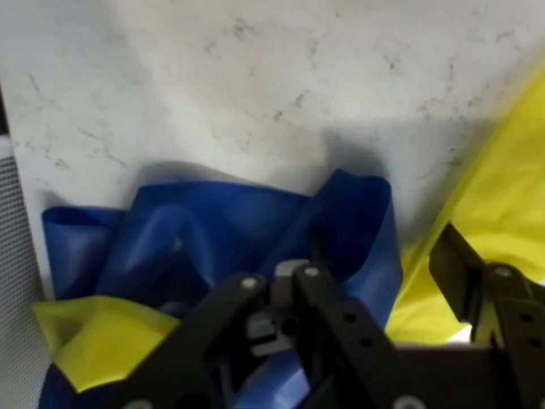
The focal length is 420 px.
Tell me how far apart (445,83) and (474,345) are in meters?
0.09

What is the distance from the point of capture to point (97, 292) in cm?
19.6

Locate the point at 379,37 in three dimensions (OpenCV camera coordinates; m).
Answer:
(0.036, -0.056, 0.137)

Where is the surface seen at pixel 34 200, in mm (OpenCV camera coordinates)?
(-107, -2, 196)

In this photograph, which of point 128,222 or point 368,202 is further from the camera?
point 128,222

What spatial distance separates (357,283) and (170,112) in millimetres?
95

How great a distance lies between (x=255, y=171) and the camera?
168 mm

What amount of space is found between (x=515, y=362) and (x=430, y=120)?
0.302 feet

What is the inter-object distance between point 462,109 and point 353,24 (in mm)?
48

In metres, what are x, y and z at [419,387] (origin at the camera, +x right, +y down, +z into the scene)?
(0.026, 0.033, 0.072)

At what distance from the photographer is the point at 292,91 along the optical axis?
0.495 feet

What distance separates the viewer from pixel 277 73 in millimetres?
149

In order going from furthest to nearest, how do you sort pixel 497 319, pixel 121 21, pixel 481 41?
pixel 121 21 > pixel 481 41 > pixel 497 319

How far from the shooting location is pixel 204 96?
0.519 ft

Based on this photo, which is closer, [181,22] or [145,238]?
[181,22]

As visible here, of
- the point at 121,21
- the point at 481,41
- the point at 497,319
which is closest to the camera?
the point at 497,319

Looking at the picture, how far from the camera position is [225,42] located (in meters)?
0.15

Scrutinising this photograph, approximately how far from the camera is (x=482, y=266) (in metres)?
0.13

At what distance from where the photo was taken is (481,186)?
15.0cm

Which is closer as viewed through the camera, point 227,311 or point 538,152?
point 227,311

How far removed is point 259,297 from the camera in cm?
11.4

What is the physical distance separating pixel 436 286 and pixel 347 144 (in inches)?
2.79
